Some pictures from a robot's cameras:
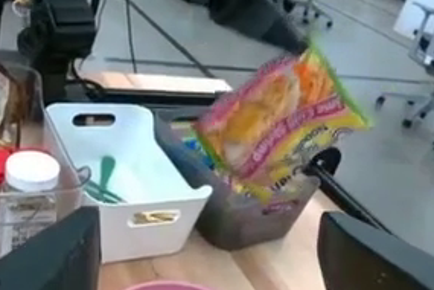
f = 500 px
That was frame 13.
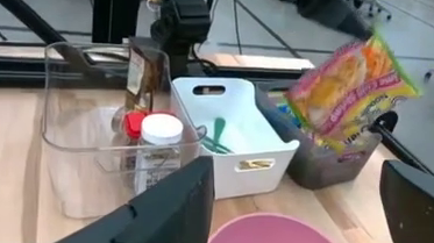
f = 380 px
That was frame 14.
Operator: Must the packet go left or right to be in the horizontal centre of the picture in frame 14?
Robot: left
